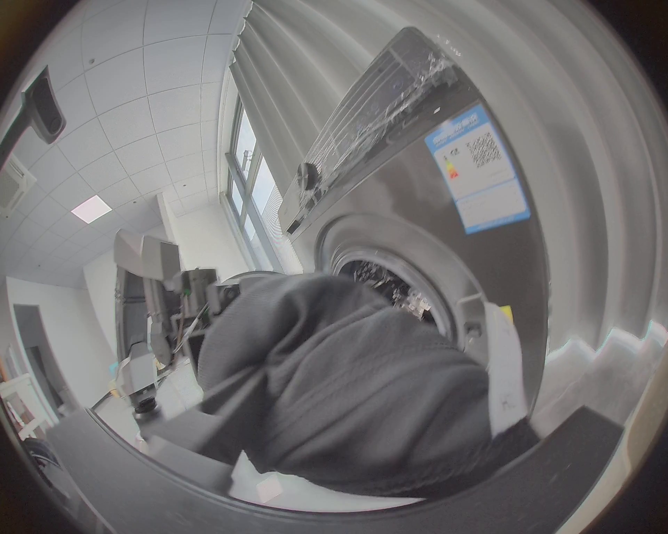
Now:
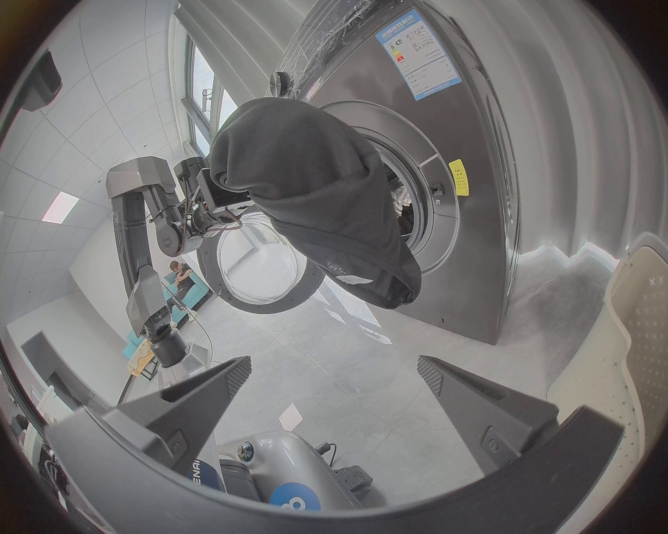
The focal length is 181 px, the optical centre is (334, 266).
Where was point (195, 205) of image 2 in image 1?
[194, 310]
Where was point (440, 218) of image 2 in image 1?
[471, 356]
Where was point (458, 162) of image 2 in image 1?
[506, 308]
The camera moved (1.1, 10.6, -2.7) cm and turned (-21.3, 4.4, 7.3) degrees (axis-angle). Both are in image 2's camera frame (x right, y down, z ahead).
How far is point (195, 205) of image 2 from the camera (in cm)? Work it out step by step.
In image 1: (194, 310)
Lens distortion: too large to triangulate
Depth by eye ≈ 23.7 cm
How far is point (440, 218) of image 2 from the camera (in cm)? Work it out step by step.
In image 1: (471, 356)
Lens distortion: too large to triangulate
Depth by eye ≈ 28.9 cm
